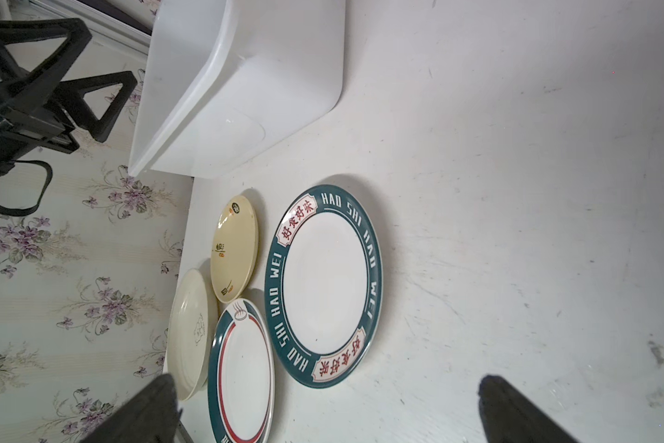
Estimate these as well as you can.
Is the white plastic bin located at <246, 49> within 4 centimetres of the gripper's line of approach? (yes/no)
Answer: No
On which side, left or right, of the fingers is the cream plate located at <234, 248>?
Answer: Left
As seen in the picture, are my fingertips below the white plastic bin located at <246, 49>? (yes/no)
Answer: Yes
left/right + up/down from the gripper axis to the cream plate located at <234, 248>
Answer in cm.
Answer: Left by 14.4 centimetres, then down by 18.3 centimetres
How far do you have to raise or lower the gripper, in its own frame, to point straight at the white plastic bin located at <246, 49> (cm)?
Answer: Up by 8.5 centimetres
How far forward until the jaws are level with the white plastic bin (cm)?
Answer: 22.9 centimetres
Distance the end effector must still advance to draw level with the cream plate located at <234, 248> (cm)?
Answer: 36.0 centimetres
